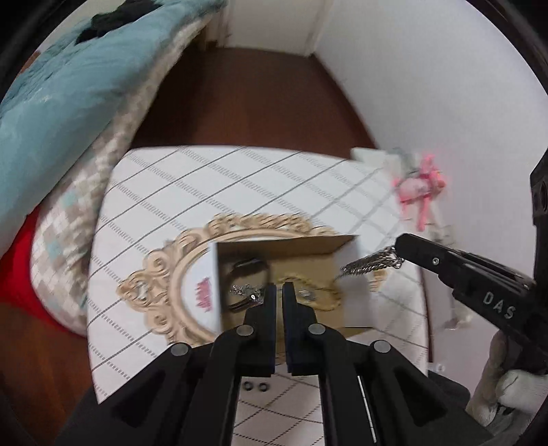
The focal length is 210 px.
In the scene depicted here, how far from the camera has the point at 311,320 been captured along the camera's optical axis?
85mm

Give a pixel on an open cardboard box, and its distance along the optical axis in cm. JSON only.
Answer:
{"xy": [308, 271], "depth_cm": 29.4}

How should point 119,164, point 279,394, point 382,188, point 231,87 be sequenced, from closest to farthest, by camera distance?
point 279,394 < point 119,164 < point 382,188 < point 231,87

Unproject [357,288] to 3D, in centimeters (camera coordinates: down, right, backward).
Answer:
(7.2, 10.6, -25.1)

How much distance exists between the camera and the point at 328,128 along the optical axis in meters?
1.145

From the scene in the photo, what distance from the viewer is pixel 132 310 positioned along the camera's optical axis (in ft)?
0.715

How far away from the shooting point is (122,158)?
0.292m

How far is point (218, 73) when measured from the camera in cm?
115.5

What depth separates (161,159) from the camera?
309 mm

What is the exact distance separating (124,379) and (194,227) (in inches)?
9.77

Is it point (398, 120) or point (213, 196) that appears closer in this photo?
point (213, 196)

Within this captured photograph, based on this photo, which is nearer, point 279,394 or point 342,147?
point 279,394

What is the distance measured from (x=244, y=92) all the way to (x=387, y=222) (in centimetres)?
121.0

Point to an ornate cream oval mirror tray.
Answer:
(161, 274)

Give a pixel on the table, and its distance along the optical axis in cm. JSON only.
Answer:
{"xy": [240, 178], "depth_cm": 32.8}

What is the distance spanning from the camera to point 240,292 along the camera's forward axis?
263 mm

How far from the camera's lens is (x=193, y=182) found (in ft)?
1.008

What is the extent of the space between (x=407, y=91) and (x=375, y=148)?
16.55 inches

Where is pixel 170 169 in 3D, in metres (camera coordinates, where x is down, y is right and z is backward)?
(-0.105, -0.174, -0.305)

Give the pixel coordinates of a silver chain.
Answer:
(370,262)

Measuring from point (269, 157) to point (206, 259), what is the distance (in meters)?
0.209

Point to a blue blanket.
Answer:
[69,86]
